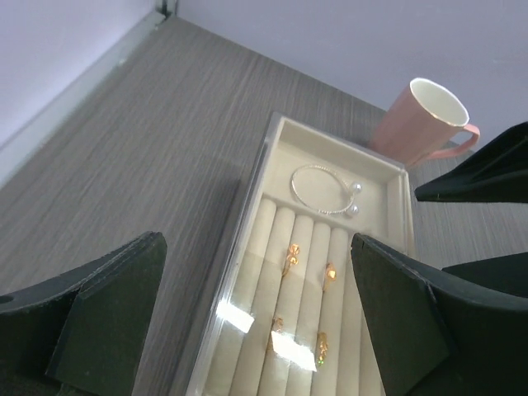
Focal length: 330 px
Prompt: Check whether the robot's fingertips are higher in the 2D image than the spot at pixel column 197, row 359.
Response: yes

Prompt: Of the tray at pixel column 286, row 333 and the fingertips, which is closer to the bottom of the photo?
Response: the tray at pixel column 286, row 333

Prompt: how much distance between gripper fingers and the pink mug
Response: 308 millimeters

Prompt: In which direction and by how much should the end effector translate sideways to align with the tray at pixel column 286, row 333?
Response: right by 16 millimeters

